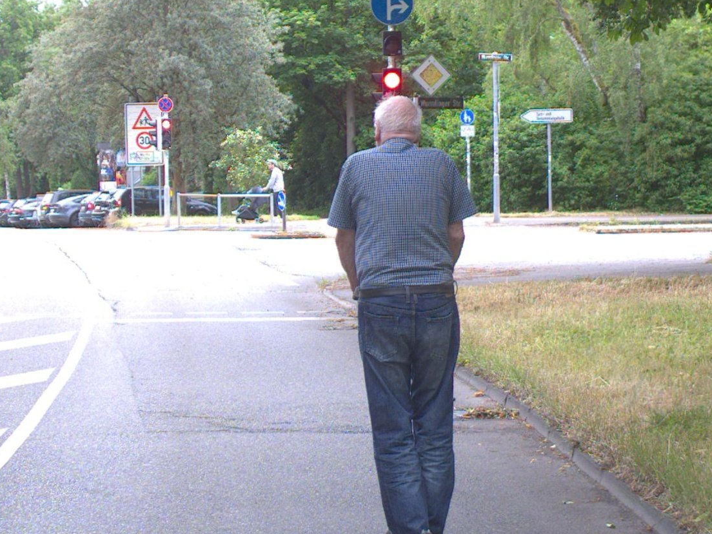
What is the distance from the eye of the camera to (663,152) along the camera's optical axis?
202 feet

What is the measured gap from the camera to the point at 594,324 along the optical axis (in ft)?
61.9

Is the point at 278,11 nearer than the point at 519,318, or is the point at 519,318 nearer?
the point at 519,318

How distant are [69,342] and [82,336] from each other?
0.95 m

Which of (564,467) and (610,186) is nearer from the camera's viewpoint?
(564,467)

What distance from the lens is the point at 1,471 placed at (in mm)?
12110

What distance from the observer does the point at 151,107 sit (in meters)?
71.2

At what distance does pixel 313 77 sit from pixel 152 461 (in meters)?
67.2

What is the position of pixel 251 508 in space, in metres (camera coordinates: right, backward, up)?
(-0.51, -10.91, -1.18)

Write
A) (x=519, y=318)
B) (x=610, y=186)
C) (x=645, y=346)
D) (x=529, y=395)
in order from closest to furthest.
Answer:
(x=529, y=395), (x=645, y=346), (x=519, y=318), (x=610, y=186)

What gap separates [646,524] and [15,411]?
6.21 meters

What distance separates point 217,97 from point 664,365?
179 feet

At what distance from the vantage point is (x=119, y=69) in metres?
70.2

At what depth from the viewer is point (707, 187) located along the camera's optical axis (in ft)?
200

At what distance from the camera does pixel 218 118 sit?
226ft

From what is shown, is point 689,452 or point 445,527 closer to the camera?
point 445,527

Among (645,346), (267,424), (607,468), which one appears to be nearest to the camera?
(607,468)

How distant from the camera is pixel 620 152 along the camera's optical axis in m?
61.9

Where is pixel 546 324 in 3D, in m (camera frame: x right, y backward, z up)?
(1.69, -19.59, -0.50)

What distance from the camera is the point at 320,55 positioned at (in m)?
79.5

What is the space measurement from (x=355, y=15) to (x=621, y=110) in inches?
708

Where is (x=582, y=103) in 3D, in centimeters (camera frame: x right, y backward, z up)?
(649, -6330, 466)

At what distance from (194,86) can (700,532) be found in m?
60.7
